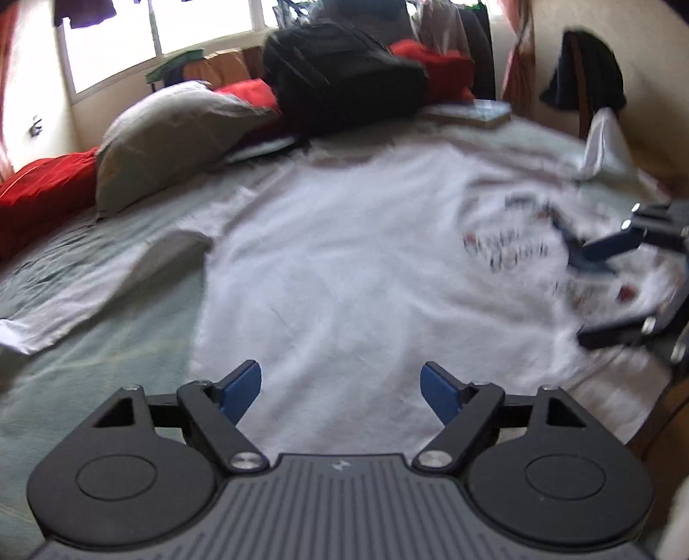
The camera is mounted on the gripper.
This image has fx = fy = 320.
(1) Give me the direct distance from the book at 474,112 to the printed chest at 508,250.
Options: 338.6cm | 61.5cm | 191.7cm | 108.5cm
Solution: 61.5cm
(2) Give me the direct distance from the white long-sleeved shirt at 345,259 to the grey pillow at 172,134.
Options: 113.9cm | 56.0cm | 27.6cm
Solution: 56.0cm
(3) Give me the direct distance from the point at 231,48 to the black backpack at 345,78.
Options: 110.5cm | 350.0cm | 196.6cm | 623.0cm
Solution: 196.6cm
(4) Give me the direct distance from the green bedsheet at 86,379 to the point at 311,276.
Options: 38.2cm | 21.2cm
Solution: 21.2cm
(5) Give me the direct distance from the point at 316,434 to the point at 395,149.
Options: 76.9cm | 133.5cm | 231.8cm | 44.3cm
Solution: 44.3cm
